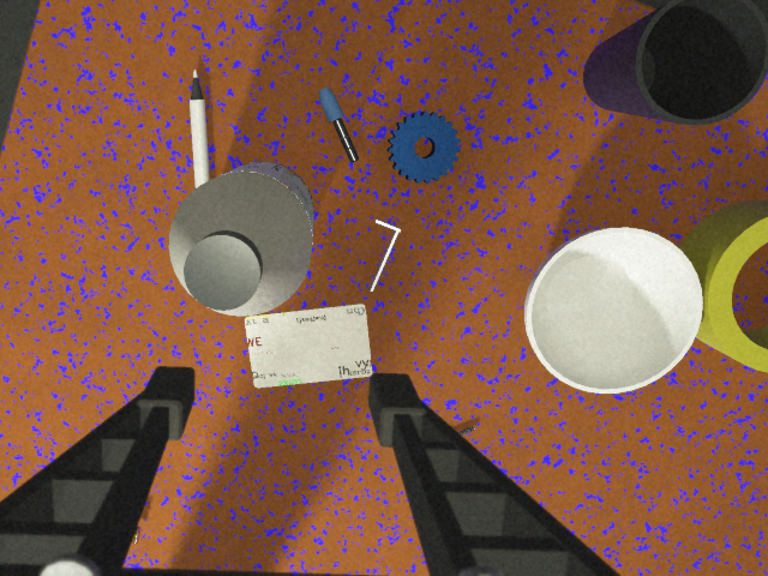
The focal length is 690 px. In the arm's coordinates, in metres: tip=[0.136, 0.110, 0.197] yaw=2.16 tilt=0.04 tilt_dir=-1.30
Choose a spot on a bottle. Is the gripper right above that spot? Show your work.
Bottle: at (231, 255)
Going straight down, the gripper lands at: (303, 236)
Offset right in the picture ≈ -0.027 m
Offset up in the picture ≈ 0.000 m
Picture right, in the arm's axes = (cos(yaw), sin(yaw)) = (cos(2.16), sin(2.16)) = (-0.556, 0.831)
Picture up, in the arm's axes = (-sin(yaw), cos(yaw)) = (-0.831, -0.556)
Move = offset right · picture right + offset up · picture up = -0.027 · (-0.556, 0.831) + 0.000 · (-0.831, -0.556) = (0.015, -0.022) m
New position = tip + move = (0.136, 0.110) + (0.015, -0.022) = (0.151, 0.088) m
Length of the move = √(0.015² + (-0.022)²) = 0.027 m
Lined up (within 0.02 m)? 0.027 ≥ 0.02, so no
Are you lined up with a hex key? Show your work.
Hex key: at (387, 252)
Going straight down, the gripper lands at: (303, 236)
Offset right in the picture ≈ 0.055 m
Offset up in the picture ≈ -0.032 m
Picture right, in the arm's axes = (cos(yaw), sin(yaw)) = (cos(2.16), sin(2.16)) = (-0.556, 0.831)
Picture up, in the arm's axes = (-sin(yaw), cos(yaw)) = (-0.831, -0.556)
Move = offset right · picture right + offset up · picture up = 0.055 · (-0.556, 0.831) + (-0.032) · (-0.831, -0.556) = (-0.004, 0.063) m
New position = tip + move = (0.136, 0.110) + (-0.004, 0.063) = (0.132, 0.173) m
Length of the move = √((-0.004)² + 0.063²) = 0.063 m
Lined up (within 0.02 m)? 0.063 ≥ 0.02, so no
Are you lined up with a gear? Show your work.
Gear: at (438, 153)
Going straight down, the gripper lands at: (303, 236)
Offset right in the picture ≈ 0.084 m
Offset up in the picture ≈ 0.037 m
Picture right, in the arm's axes = (cos(yaw), sin(yaw)) = (cos(2.16), sin(2.16)) = (-0.556, 0.831)
Picture up, in the arm's axes = (-sin(yaw), cos(yaw)) = (-0.831, -0.556)
Move = offset right · picture right + offset up · picture up = 0.084 · (-0.556, 0.831) + 0.037 · (-0.831, -0.556) = (-0.077, 0.049) m
New position = tip + move = (0.136, 0.110) + (-0.077, 0.049) = (0.059, 0.159) m
Length of the move = √((-0.077)² + 0.049²) = 0.091 m
Lined up (within 0.02 m)? 0.091 ≥ 0.02, so no
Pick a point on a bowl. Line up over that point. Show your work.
Bowl: at (613, 310)
Going straight down, the gripper lands at: (303, 236)
Offset right in the picture ≈ 0.211 m
Offset up in the picture ≈ -0.065 m
Picture right, in the arm's axes = (cos(yaw), sin(yaw)) = (cos(2.16), sin(2.16)) = (-0.556, 0.831)
Picture up, in the arm's axes = (-sin(yaw), cos(yaw)) = (-0.831, -0.556)
Move = offset right · picture right + offset up · picture up = 0.211 · (-0.556, 0.831) + (-0.065) · (-0.831, -0.556) = (-0.063, 0.211) m
New position = tip + move = (0.136, 0.110) + (-0.063, 0.211) = (0.073, 0.321) m
Length of the move = √((-0.063)² + 0.211²) = 0.220 m
Already lined up (within 0.02 m)? 0.220 ≥ 0.02, so no
